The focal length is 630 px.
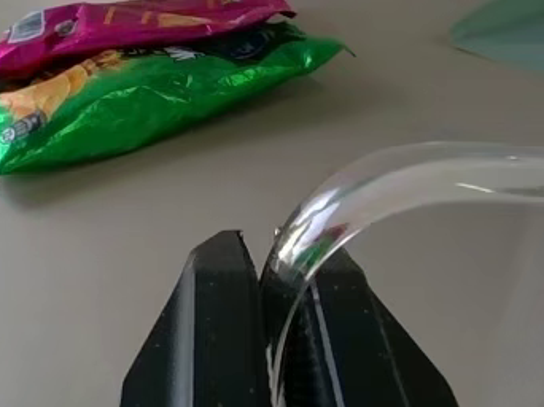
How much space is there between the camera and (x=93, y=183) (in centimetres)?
28.6

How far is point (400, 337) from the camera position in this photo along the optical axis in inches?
2.83

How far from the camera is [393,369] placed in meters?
0.068

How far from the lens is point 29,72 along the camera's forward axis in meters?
0.354

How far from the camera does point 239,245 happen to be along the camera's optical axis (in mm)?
83

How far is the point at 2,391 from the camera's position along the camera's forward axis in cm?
18.3

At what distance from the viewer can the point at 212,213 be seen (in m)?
0.263

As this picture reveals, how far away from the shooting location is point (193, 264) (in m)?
0.078

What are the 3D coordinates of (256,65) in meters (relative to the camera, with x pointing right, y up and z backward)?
(-0.009, 0.075, -0.345)

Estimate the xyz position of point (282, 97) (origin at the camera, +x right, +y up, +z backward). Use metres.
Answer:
(0.005, 0.060, -0.357)

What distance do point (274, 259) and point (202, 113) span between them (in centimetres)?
25.8

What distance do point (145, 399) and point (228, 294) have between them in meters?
0.016

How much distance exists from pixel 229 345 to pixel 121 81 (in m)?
0.275

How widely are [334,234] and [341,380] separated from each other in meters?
0.024

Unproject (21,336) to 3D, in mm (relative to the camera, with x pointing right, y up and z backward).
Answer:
(-84, -45, -203)

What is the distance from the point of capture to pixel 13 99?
0.319 m
